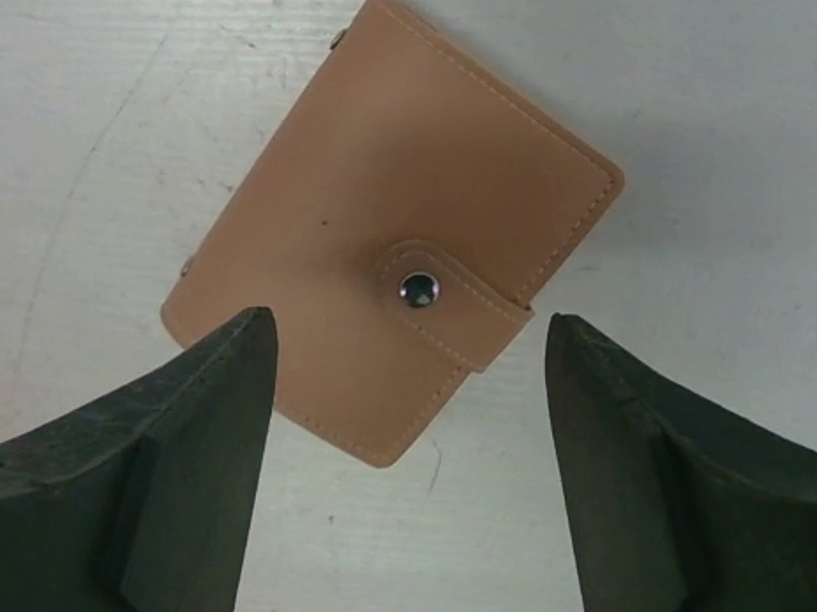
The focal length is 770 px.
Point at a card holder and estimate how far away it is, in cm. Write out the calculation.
Position in the image: (420, 196)
Opposite edges: (263, 153), (516, 332)
Size in the image = √((516 − 263)² + (332 − 153)²) = 310 px
Physical size ≈ 7.8 cm
Distance from the camera = focal length × physical size ÷ size in the image = 770 × 7.8 ÷ 310 = 19.4 cm
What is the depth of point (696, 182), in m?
0.200
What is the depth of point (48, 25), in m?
0.204
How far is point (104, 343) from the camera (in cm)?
22.9
